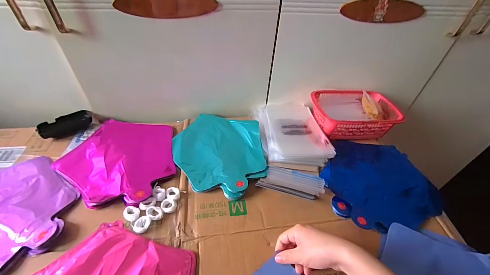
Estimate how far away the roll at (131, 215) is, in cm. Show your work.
Edge pixels: (122, 213), (140, 213)
Actual size: about 3.2 cm
Size in pixels = 140 - 122 = 18 px
Focal length: about 240 px
Depth = focal length * actual size / size in pixels = 240 * 3.2 / 18 = 42.7 cm
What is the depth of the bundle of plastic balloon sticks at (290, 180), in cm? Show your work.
Edge pixels: (262, 178), (323, 194)
Actual size: about 13.0 cm
Size in pixels = sqrt((323 - 262)^2 + (194 - 178)^2) = 63 px
Depth = focal length * actual size / size in pixels = 240 * 13.0 / 63 = 49.5 cm
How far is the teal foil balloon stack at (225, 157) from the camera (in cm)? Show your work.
Edge pixels: (172, 159), (266, 159)
Actual size: about 21.8 cm
Size in pixels = 266 - 172 = 94 px
Depth = focal length * actual size / size in pixels = 240 * 21.8 / 94 = 55.7 cm
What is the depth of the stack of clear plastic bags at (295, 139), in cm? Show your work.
Edge pixels: (262, 144), (332, 144)
Actual size: about 17.7 cm
Size in pixels = 332 - 262 = 70 px
Depth = focal length * actual size / size in pixels = 240 * 17.7 / 70 = 60.7 cm
